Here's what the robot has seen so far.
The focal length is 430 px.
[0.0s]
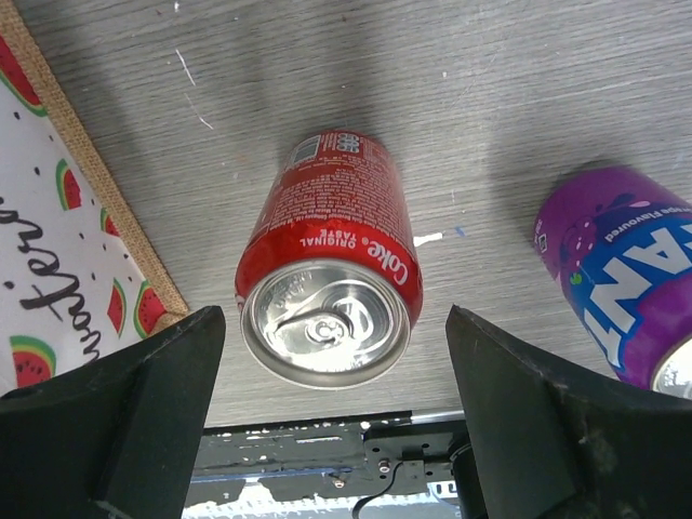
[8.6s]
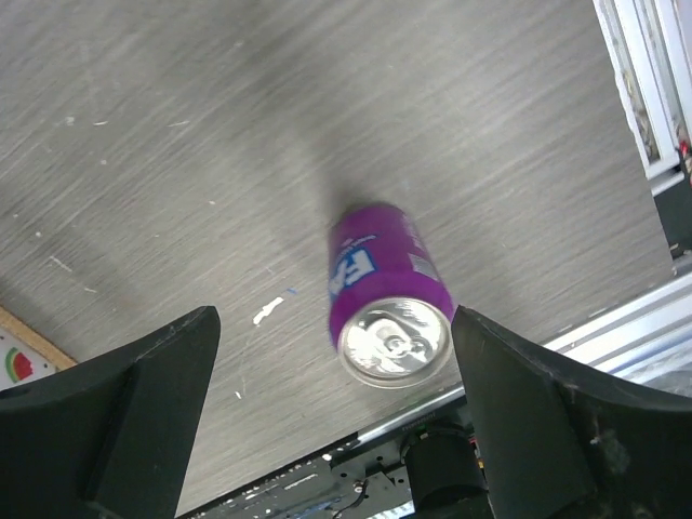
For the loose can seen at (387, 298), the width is 0.059 meters.
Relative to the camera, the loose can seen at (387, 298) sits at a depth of 0.192 meters.
